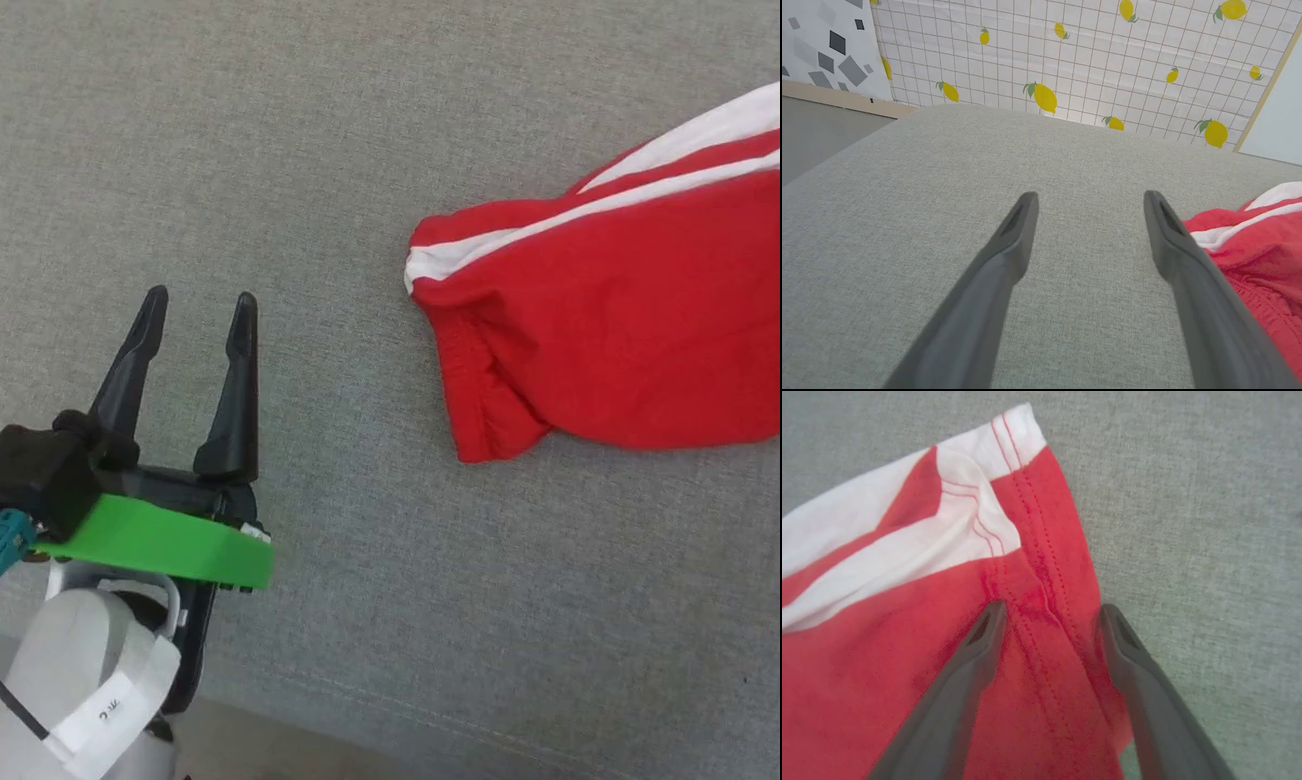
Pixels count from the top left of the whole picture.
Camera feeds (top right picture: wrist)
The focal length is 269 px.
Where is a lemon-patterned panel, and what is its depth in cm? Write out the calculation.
Location: (1087, 54)
Opposite edges: (892, 71), (1276, 71)
Size in pixels = 1276 − 892 = 384 px
Actual size ≈ 123.4 cm
Distance from the camera = focal length × actual size ÷ size in pixels = 269 × 123.4 ÷ 384 = 86.4 cm
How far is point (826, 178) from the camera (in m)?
0.250
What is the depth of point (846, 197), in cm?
22.9
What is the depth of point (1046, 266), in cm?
19.3
